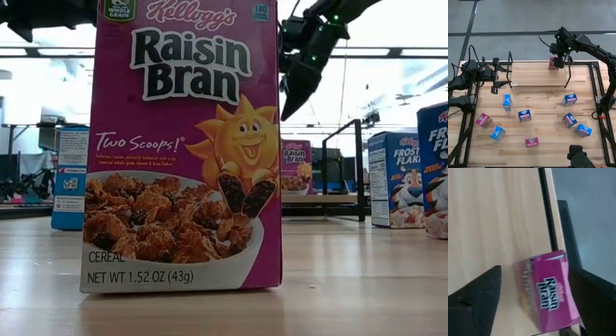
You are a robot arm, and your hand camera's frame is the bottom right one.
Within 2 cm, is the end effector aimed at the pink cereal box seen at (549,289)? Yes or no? No.
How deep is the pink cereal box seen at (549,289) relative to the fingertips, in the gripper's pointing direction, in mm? Roughly 29 mm ahead of the tips.
